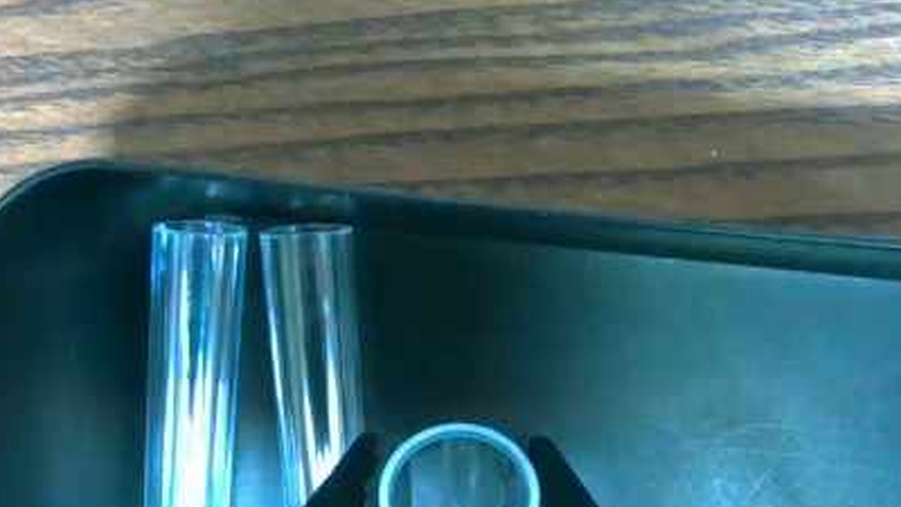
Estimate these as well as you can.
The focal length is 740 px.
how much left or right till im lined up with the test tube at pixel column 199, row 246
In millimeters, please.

left 48

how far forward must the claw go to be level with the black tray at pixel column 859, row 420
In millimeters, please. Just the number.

36

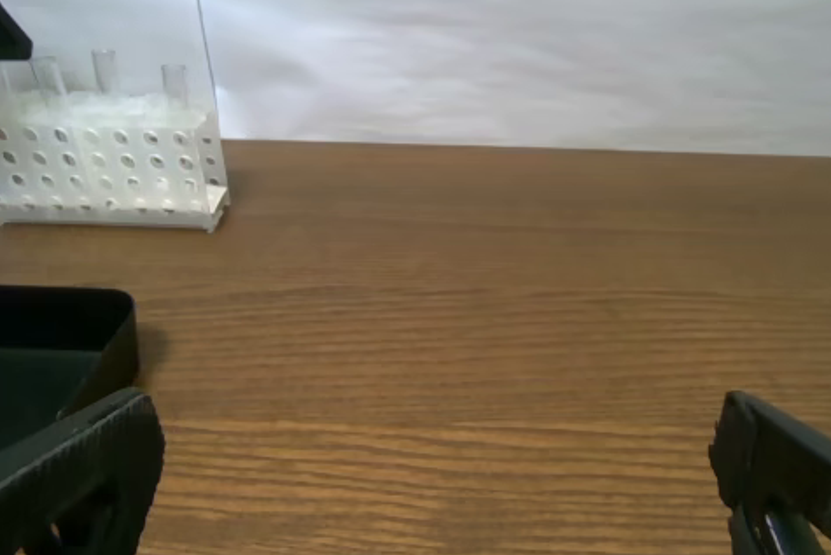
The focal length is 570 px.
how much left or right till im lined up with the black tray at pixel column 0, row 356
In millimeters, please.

left 264

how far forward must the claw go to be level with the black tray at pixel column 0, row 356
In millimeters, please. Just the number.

155

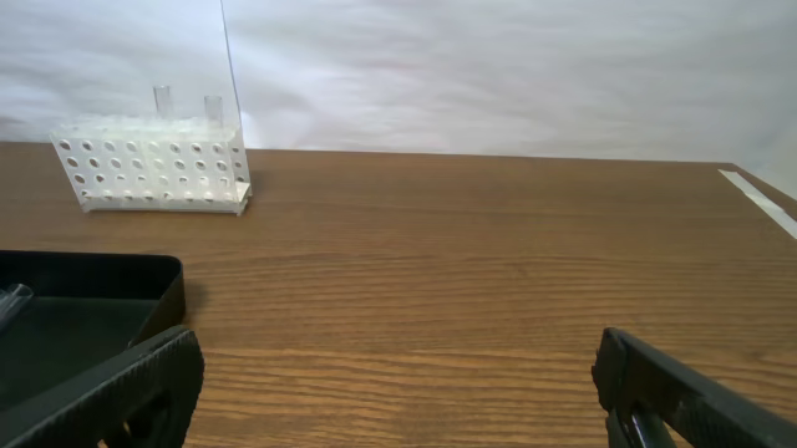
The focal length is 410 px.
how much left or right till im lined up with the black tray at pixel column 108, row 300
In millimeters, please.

left 250

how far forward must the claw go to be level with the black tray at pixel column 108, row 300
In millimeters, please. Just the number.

160

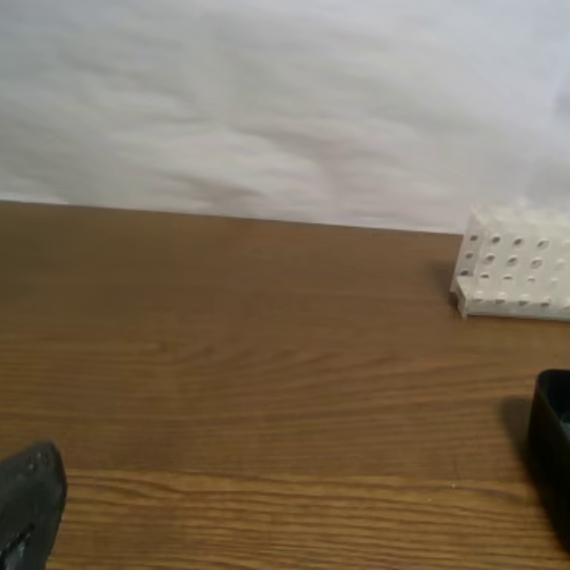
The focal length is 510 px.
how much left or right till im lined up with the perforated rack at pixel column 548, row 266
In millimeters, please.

right 204

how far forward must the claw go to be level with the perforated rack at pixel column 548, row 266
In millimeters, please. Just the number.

357

